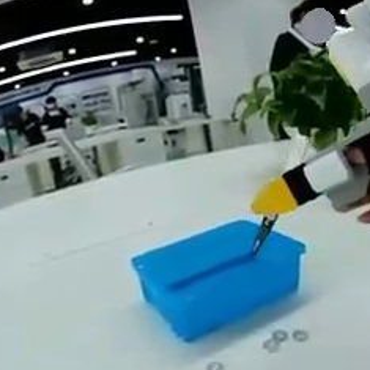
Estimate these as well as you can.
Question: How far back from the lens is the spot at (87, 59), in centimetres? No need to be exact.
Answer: That's 518 cm.

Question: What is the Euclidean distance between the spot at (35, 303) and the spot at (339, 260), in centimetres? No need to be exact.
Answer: My estimate is 42 cm.

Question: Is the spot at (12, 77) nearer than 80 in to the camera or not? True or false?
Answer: False.

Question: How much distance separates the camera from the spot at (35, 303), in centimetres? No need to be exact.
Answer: It's about 40 cm away.

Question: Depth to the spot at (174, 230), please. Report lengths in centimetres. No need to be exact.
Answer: I'd estimate 58 cm.

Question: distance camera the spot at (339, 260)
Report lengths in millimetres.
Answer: 402 mm or so.

